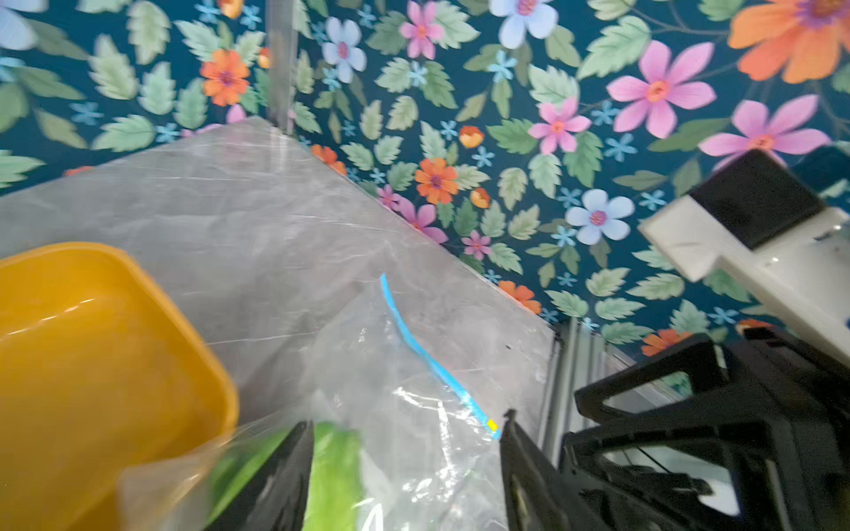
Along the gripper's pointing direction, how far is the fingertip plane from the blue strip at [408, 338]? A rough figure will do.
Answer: 27 centimetres
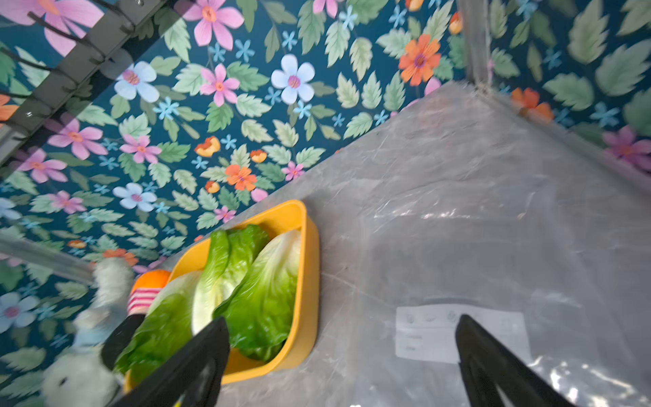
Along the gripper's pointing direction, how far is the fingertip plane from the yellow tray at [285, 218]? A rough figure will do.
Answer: 30 centimetres
